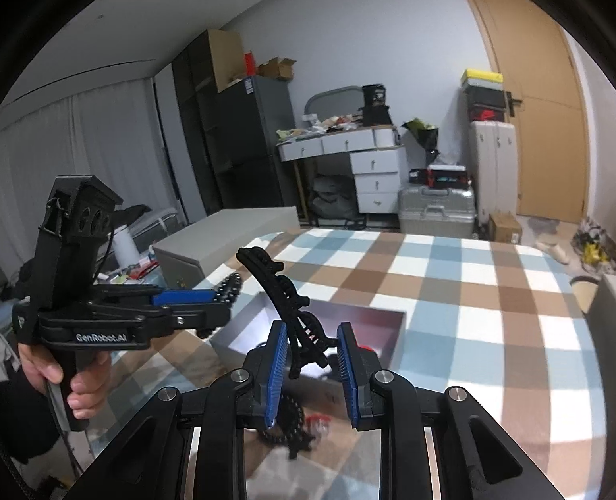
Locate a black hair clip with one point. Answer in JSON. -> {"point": [284, 299]}
